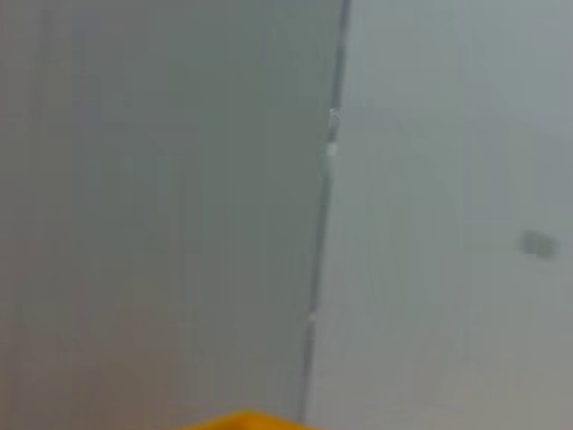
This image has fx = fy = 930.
### closer to camera: the spot at pixel column 239, row 195 or the spot at pixel column 384, row 106?
The spot at pixel column 239, row 195.

### Could you tell me how far apart the spot at pixel column 488, row 231 and the spot at pixel column 384, row 106 really are?
5.7 in.

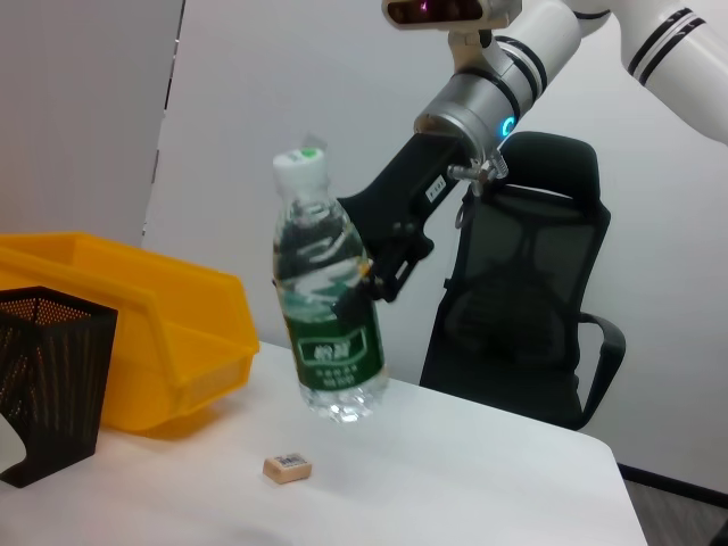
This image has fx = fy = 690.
### closer to camera: the spot at pixel column 238, row 477 or the spot at pixel column 526, row 398?
The spot at pixel column 238, row 477.

### Could you tell me how far apart the spot at pixel column 65, row 387 and the spot at pixel column 526, row 398 really are?
66.7 in.

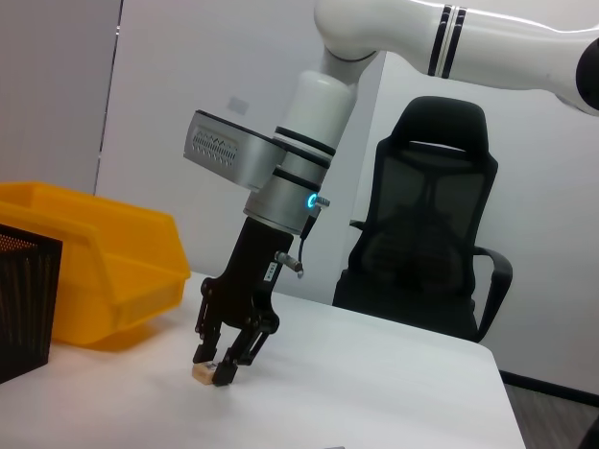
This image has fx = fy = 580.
### closer to camera: the spot at pixel column 106, row 216 or the spot at pixel column 539, row 273?
The spot at pixel column 106, row 216.

### Could you tell me how far apart the spot at pixel column 539, row 273 and the spot at pixel column 424, row 19 really are?
87.4 in.

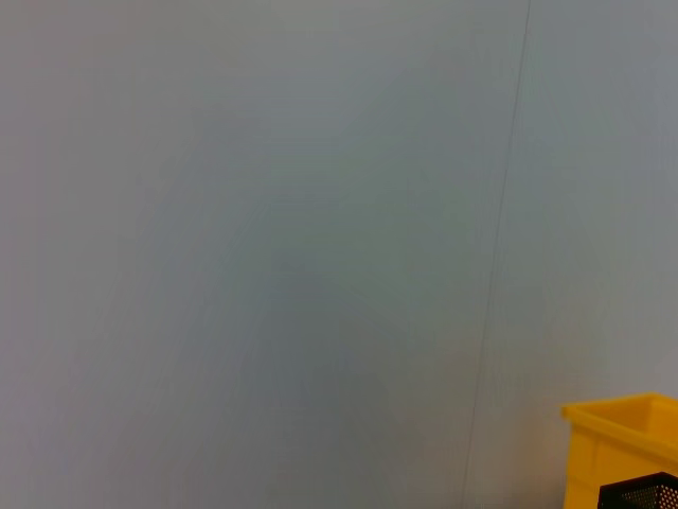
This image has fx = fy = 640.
### closer to camera: the spot at pixel column 102, row 406 or the spot at pixel column 390, row 242?
The spot at pixel column 102, row 406.

### Could you tell me how far apart the spot at pixel column 489, row 339 and the spot at pixel column 102, row 406 really are?
12.3 in.

